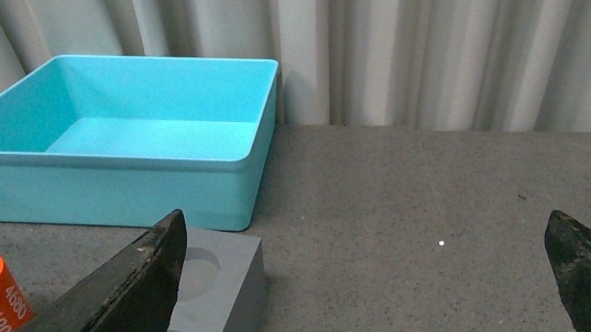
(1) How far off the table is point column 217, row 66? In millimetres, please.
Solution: 92 millimeters.
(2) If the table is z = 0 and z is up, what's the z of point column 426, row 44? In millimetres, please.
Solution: 114 millimeters.
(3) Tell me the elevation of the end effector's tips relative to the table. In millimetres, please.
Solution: 267 millimeters.
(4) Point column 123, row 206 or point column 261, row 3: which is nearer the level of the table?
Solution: Point column 123, row 206.
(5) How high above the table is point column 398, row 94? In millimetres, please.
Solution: 43 millimeters.
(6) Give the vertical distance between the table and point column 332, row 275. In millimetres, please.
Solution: 0 millimeters.
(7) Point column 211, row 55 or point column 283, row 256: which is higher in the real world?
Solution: Point column 211, row 55.
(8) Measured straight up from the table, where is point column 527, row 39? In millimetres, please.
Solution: 136 millimeters.
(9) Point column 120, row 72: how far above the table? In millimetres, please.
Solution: 80 millimeters.
